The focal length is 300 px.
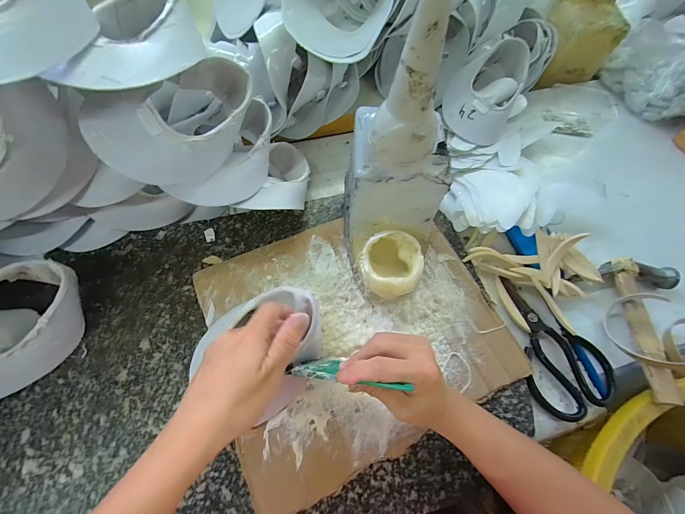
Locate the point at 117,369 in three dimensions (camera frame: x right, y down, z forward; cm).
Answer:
(-24.5, 12.2, 32.8)

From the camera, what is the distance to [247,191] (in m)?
0.364

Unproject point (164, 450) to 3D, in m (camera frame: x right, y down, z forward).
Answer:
(-0.112, 0.122, 0.189)

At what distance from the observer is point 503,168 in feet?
1.499

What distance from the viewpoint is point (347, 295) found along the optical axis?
0.368 m

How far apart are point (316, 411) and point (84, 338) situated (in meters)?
0.274

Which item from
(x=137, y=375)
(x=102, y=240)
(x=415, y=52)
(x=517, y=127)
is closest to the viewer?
(x=415, y=52)

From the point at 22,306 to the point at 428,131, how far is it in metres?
0.503

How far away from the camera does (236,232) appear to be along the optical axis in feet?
1.329

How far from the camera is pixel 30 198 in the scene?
11.56 inches

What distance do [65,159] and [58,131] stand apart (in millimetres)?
26

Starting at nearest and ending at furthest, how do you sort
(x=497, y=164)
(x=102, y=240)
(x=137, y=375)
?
(x=137, y=375), (x=102, y=240), (x=497, y=164)

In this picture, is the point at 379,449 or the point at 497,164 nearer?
the point at 379,449

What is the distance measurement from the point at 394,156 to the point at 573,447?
1.498 feet

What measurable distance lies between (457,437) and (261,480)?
190 millimetres

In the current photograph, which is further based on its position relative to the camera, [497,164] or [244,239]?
[497,164]

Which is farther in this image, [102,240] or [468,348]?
[102,240]

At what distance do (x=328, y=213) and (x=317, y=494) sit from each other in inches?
12.68

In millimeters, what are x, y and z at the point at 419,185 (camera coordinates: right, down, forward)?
(79, -73, 307)

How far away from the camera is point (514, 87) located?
1.532 ft

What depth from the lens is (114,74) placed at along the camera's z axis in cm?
24.0

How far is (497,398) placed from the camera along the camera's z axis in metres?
0.339

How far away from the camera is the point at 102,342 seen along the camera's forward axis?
338 mm
